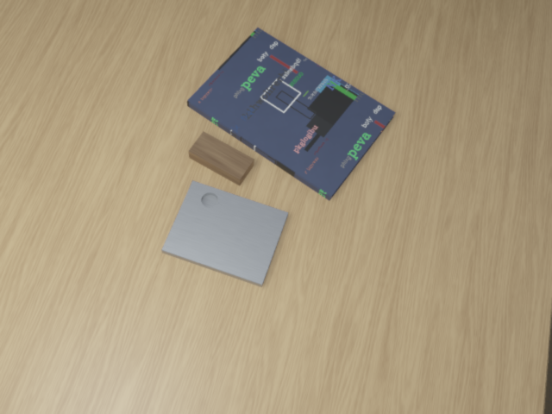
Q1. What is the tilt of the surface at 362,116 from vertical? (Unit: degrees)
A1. ~90°

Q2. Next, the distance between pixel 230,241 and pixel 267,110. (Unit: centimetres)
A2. ~17 centimetres

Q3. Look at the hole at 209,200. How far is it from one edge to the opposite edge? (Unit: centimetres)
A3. ~2 centimetres

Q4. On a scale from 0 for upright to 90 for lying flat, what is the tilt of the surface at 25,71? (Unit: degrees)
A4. ~90°

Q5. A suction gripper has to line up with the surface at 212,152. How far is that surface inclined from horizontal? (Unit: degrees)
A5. ~0°

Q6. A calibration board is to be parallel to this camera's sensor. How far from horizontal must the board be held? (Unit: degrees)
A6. ~25°

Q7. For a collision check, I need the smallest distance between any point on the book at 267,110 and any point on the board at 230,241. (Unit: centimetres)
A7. ~4 centimetres

